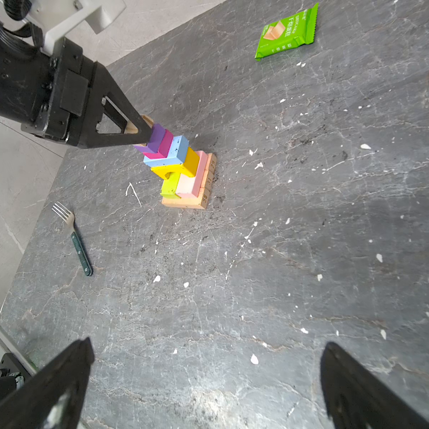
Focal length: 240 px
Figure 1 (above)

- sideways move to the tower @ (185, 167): 2.3 centimetres left
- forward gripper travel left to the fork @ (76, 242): 33.5 centimetres
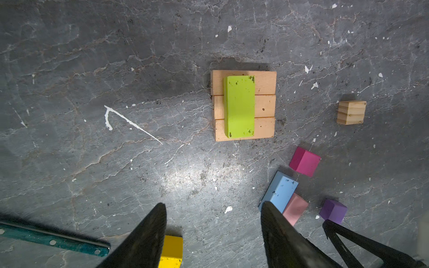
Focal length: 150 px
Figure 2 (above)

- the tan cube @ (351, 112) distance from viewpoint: 20.5 centimetres
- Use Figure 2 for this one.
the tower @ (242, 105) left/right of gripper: right
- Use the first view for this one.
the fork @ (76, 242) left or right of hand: left
